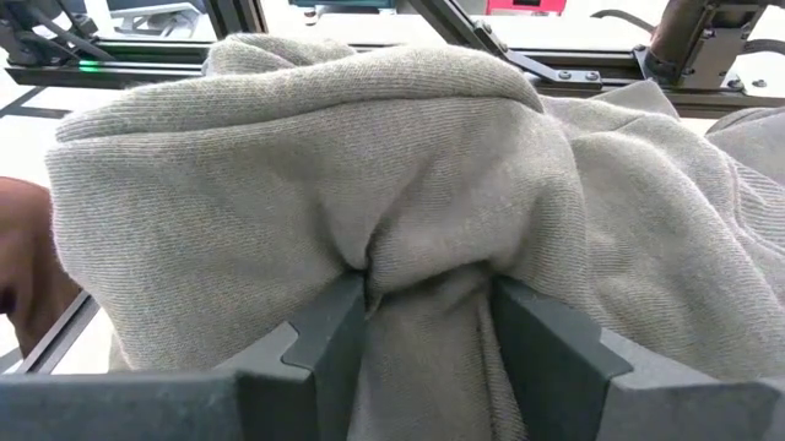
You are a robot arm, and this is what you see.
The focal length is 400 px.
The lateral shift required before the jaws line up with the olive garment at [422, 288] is 0.3 centimeters left.
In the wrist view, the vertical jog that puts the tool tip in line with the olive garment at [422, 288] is 0.3 centimeters up.
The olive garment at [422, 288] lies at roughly 10.4 centimeters from the camera.
